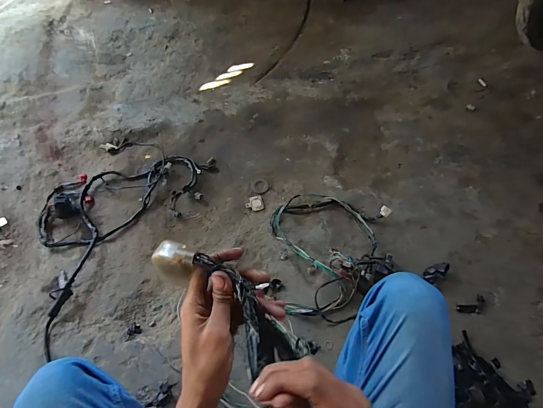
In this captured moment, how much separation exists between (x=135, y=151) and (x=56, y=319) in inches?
22.92

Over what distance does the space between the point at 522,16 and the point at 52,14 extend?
1979 mm

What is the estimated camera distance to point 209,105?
1188 mm

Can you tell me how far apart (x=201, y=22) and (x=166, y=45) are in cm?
20.1

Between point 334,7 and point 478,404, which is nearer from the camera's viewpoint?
point 478,404

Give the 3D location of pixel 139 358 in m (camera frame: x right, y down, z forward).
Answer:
(-0.322, 0.373, 0.749)

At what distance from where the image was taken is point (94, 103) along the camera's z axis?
1.233 metres

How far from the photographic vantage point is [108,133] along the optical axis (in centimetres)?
113.0

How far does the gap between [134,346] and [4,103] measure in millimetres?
1172

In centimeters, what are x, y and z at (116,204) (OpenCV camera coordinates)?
(-49.8, 0.0, 98.8)

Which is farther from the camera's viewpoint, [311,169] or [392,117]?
[392,117]

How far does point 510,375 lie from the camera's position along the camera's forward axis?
2.425ft

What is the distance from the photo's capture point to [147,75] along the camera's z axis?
1.262 meters

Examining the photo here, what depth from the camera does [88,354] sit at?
2.487 feet

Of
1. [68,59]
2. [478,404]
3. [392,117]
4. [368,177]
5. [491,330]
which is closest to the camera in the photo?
[478,404]

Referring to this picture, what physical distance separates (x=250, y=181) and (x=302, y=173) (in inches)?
6.71

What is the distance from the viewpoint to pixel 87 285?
33.39 inches

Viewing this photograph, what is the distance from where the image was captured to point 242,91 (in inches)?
47.65

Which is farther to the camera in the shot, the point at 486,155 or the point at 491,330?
the point at 486,155

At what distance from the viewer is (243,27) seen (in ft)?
4.599

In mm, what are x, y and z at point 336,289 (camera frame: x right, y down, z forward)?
(163, 215, 812)

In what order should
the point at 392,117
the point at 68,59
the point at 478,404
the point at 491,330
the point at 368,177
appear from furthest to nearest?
the point at 68,59, the point at 392,117, the point at 368,177, the point at 491,330, the point at 478,404

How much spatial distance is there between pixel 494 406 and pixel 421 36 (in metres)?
1.293
